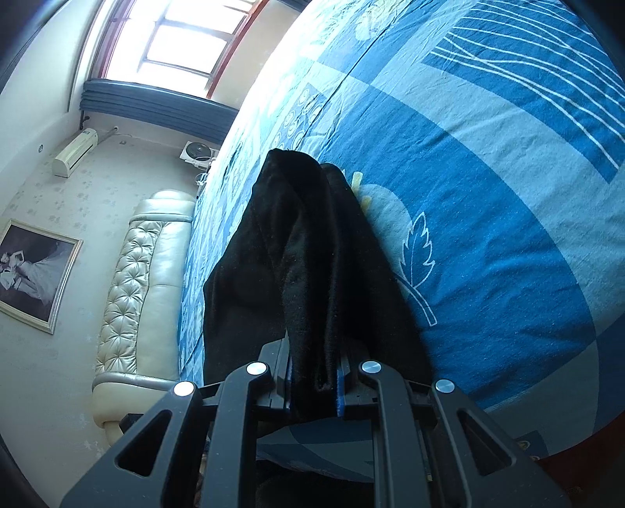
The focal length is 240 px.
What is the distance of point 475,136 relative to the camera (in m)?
0.089

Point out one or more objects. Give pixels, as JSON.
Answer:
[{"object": "cloth", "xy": [312, 273]}]

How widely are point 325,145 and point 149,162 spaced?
3047 millimetres

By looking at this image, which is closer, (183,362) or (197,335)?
(197,335)

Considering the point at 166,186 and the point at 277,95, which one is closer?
the point at 277,95

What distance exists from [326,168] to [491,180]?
123 mm

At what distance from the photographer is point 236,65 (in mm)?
2031

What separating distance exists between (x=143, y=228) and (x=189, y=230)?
1.306 ft

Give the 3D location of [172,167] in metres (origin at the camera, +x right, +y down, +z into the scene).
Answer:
(-1.758, -1.160, 2.371)

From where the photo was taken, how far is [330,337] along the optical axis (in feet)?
0.306

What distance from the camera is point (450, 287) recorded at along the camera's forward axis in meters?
0.095

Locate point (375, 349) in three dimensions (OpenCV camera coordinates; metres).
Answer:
(0.029, 0.041, 0.106)

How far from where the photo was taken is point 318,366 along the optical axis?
0.090 metres

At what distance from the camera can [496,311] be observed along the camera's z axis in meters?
0.074

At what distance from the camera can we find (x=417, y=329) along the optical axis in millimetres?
105

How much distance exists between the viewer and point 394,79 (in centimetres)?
14.5

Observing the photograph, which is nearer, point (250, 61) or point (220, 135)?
point (250, 61)

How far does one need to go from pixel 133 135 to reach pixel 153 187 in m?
1.252
